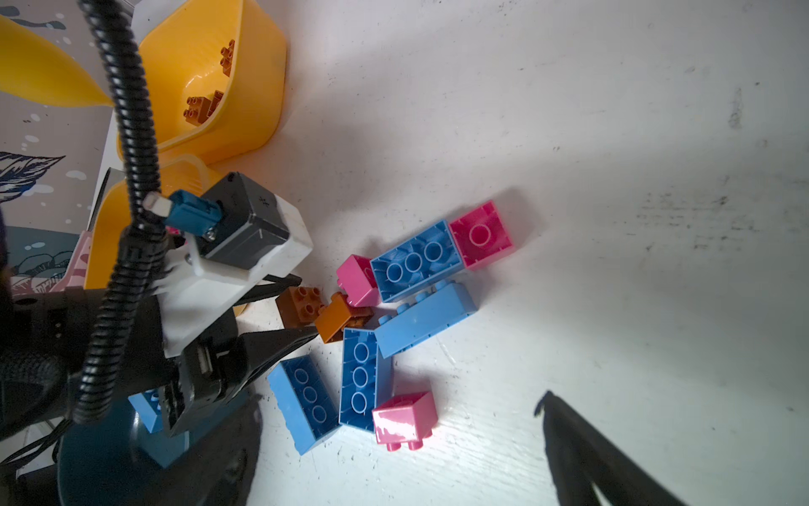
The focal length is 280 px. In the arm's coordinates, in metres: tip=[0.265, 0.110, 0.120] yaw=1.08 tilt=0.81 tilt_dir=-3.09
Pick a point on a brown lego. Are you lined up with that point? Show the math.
Brown lego: pixel (299, 302)
Spot straight below the gripper: (480, 364)
Gap right in the picture ≈ -0.142 m
Gap up in the picture ≈ 0.037 m
Picture right, in the arm's axes = (cos(yaw), sin(yaw)) = (cos(1.08), sin(1.08)) = (0.471, 0.882)
Picture up, in the arm's axes = (-sin(yaw), cos(yaw)) = (-0.882, 0.471)
Move = gap right × picture right + gap up × picture up = -0.142 × (0.471, 0.882) + 0.037 × (-0.882, 0.471) = (-0.100, -0.108) m
New position = tip + move = (0.265, 0.110) + (-0.100, -0.108) = (0.165, 0.002) m
Length of the move = √((-0.100)² + (-0.108)²) = 0.147 m
Lined up (within 0.02 m)? 0.147 ≥ 0.02, so no
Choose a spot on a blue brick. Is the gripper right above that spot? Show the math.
Blue brick: pixel (425, 259)
Spot straight below the gripper: (480, 364)
Gap right in the picture ≈ -0.031 m
Gap up in the picture ≈ 0.065 m
Picture right, in the arm's axes = (cos(yaw), sin(yaw)) = (cos(1.08), sin(1.08)) = (0.471, 0.882)
Picture up, in the arm's axes = (-sin(yaw), cos(yaw)) = (-0.882, 0.471)
Move = gap right × picture right + gap up × picture up = -0.031 × (0.471, 0.882) + 0.065 × (-0.882, 0.471) = (-0.072, 0.003) m
New position = tip + move = (0.265, 0.110) + (-0.072, 0.003) = (0.193, 0.113) m
Length of the move = √((-0.072)² + 0.003²) = 0.072 m
Lined up (within 0.02 m)? 0.072 ≥ 0.02, so no
